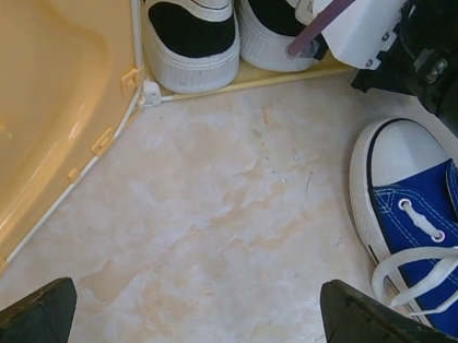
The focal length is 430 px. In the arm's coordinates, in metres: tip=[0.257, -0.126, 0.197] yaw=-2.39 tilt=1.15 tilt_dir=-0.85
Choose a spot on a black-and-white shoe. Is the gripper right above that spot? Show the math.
Black-and-white shoe: pixel (188, 22)
Where the gripper would land: (182, 327)
Error right in the image: about -0.001 m
Error up in the image: about 0.209 m
Image right, in the arm's axes = (cos(yaw), sin(yaw)) = (cos(-2.39), sin(-2.39)) = (-0.731, -0.683)
Image up, in the arm's axes = (-sin(yaw), cos(yaw)) = (0.683, -0.731)
Move = error right * image right + error up * image up = -0.001 * (-0.731, -0.683) + 0.209 * (0.683, -0.731) = (0.143, -0.152) m
Target = tip + move = (0.257, -0.126) + (0.143, -0.152) = (0.400, -0.278) m
Distance to move = sqrt(0.143^2 + (-0.152)^2) = 0.209 m
Lined up (within 0.02 m)? 0.209 >= 0.02, so no
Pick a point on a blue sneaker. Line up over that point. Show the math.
Blue sneaker: pixel (426, 219)
Where the gripper would land: (182, 327)
Error right in the image: about 0.183 m
Error up in the image: about 0.079 m
Image right, in the arm's axes = (cos(yaw), sin(yaw)) = (cos(-2.39), sin(-2.39)) = (-0.731, -0.683)
Image up, in the arm's axes = (-sin(yaw), cos(yaw)) = (0.683, -0.731)
Move = error right * image right + error up * image up = 0.183 * (-0.731, -0.683) + 0.079 * (0.683, -0.731) = (-0.080, -0.183) m
Target = tip + move = (0.257, -0.126) + (-0.080, -0.183) = (0.177, -0.309) m
Distance to move = sqrt((-0.080)^2 + (-0.183)^2) = 0.200 m
Lined up before moving (within 0.02 m)? 0.200 >= 0.02, so no
